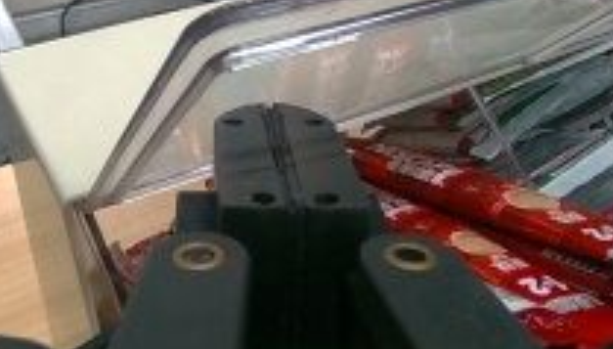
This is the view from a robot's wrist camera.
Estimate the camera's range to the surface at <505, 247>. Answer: Approx. 0.185 meters.
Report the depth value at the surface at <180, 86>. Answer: Approx. 0.095 meters.
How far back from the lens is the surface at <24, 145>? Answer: Approx. 0.158 meters.
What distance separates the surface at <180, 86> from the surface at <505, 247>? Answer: Approx. 0.121 meters.
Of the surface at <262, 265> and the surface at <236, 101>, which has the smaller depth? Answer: The surface at <262, 265>.
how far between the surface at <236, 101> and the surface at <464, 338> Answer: Approx. 0.065 meters.
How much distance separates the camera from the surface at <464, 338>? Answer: Approx. 0.066 meters.
